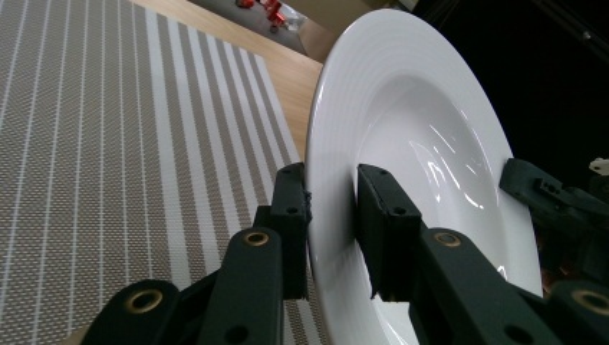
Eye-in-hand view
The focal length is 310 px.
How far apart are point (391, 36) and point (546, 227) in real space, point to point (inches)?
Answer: 7.7 inches
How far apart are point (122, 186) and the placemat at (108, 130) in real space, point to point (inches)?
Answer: 1.8 inches
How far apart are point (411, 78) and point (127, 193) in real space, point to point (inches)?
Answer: 7.4 inches
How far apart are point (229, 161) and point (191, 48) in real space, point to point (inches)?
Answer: 5.9 inches
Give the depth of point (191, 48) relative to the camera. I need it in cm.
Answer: 33.6 centimetres
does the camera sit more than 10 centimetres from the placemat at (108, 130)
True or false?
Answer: true
